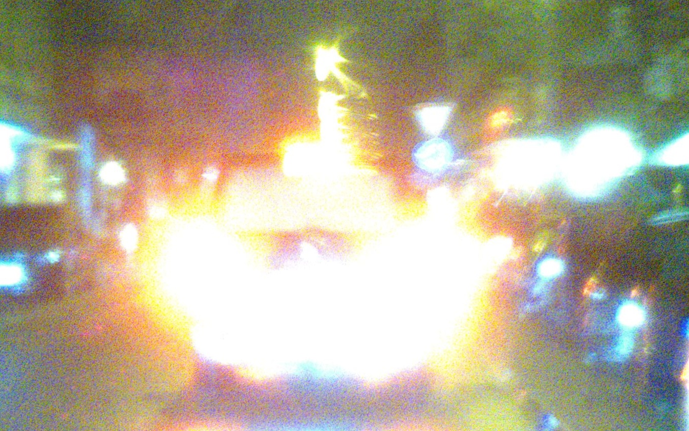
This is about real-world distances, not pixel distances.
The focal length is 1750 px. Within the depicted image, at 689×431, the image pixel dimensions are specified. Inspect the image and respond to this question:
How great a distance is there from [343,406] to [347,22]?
25.1 meters

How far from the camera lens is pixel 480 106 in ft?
123

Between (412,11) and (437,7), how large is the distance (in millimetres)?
531

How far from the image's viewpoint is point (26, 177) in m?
44.6

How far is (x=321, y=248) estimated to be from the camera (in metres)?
13.0

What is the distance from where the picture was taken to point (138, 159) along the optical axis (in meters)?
72.5

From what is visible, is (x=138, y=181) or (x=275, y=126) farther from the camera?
(x=138, y=181)

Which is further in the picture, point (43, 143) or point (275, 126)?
point (43, 143)

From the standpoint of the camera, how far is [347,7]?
3726cm

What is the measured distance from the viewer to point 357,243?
1302cm

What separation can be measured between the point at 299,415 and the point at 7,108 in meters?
30.2

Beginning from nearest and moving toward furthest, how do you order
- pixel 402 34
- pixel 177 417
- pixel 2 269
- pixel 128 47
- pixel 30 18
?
pixel 177 417, pixel 2 269, pixel 402 34, pixel 30 18, pixel 128 47

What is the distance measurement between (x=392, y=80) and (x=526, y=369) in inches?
851

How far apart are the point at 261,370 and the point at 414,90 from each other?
25.0m

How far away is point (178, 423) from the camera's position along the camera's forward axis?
12572mm

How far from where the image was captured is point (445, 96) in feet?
123

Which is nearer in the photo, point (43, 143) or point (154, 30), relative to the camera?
point (43, 143)

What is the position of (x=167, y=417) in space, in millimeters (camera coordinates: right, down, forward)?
(-1268, 1433, 12552)

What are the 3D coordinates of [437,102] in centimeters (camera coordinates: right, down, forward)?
(200, -239, 3755)

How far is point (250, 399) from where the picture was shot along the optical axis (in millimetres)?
12995

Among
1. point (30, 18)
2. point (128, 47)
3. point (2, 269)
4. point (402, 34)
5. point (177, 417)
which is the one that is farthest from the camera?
point (128, 47)

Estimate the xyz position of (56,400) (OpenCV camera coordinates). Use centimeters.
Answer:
(-220, 140, 1339)

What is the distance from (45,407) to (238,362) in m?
1.48
